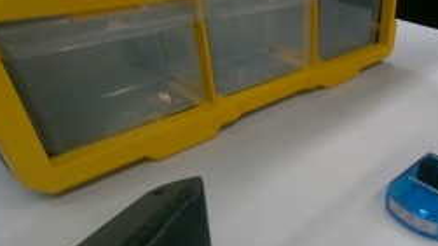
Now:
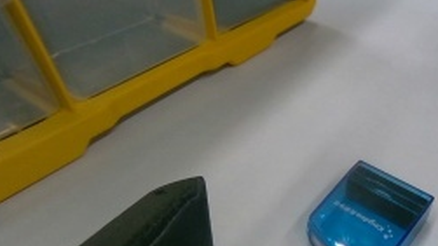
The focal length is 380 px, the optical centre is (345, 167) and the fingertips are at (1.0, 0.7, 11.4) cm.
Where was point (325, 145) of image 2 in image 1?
[399, 146]
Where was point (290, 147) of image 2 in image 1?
[370, 145]
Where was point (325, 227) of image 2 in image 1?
[400, 193]
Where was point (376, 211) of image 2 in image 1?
out of view
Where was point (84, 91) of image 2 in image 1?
[223, 91]
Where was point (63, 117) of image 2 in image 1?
[206, 107]
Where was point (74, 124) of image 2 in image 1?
[213, 112]
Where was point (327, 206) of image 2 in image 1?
[402, 179]
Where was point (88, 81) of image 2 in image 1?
[224, 86]
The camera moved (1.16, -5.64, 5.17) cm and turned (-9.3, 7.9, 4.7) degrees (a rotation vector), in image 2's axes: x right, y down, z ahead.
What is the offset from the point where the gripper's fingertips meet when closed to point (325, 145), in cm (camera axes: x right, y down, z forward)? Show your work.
In image 1: (399, 146)
Lens distortion: small
Corrected for the turn = (399, 146) rotated by (9.3, -7.9, -4.7) degrees = (342, 81)
Shift in y = 81 - 145 = -64 px
Pixels from centre = 81 - 167 = -86 px
Depth = (focal length × move down - pixels from centre × move ahead) / shift = (380 × (-5.64) - (-86) × 5.17) / (-64) = (-2143.2 - (-444.62)) / (-64) = -1698.58 / (-64) = 26.5 cm
Right of the camera = (x - centre x) × depth / focal length = (325 - 345) × 26.5 / 380 = -1.4 cm
Down from the camera = (y - centre y) × depth / focal length = (145 - 167) × 26.5 / 380 = -1.5 cm
Offset = (right, down, depth) - fingertips = (-1.4, -1.5, 26.5) - (1.0, 0.7, 11.4) = (-2.4, -2.2, 15.1) cm
Would closing now pinch that exact spot? no
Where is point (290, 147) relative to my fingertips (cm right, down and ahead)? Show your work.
In image 1: (370, 145)
Lens distortion: small
Corrected for the turn = (370, 145) rotated by (9.3, -7.9, -4.7) degrees = (313, 82)
Shift in y = 82 - 147 = -65 px
Pixels from centre = 82 - 167 = -85 px
Depth = (focal length × move down - pixels from centre × move ahead) / shift = (380 × (-5.64) - (-85) × 5.17) / (-65) = (-2143.2 - (-439.45)) / (-65) = -1703.75 / (-65) = 26.2 cm
Right of the camera = (x - centre x) × depth / focal length = (290 - 345) × 26.2 / 380 = -3.8 cm
Down from the camera = (y - centre y) × depth / focal length = (147 - 167) × 26.2 / 380 = -1.4 cm
Offset = (right, down, depth) - fingertips = (-3.8, -1.4, 26.2) - (1.0, 0.7, 11.4) = (-4.8, -2.1, 14.8) cm
Would closing now pinch that exact spot? no
